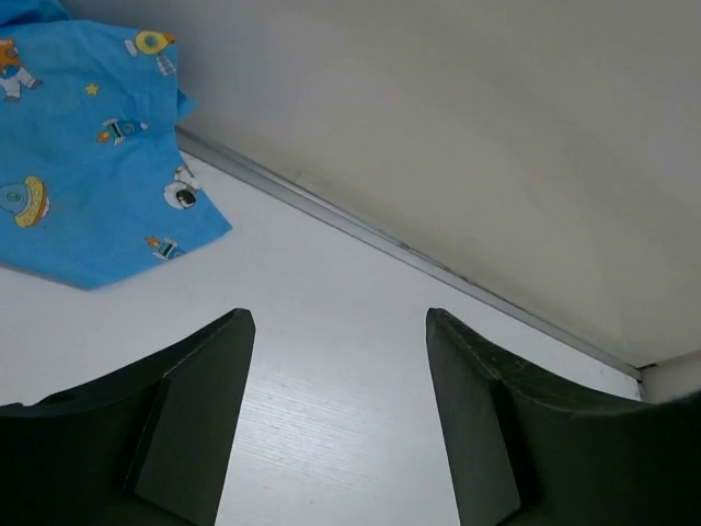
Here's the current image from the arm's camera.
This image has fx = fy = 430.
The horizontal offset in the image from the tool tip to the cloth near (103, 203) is 25.1 cm to the left.
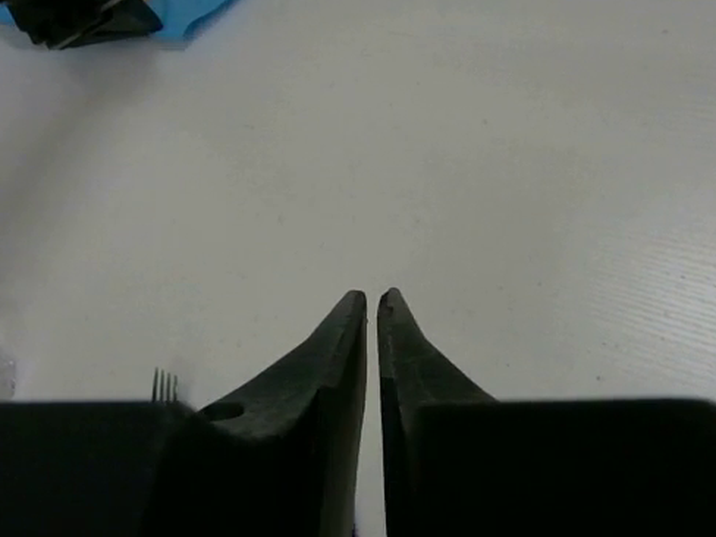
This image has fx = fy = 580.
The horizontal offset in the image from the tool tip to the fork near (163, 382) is 14.2 cm to the left.
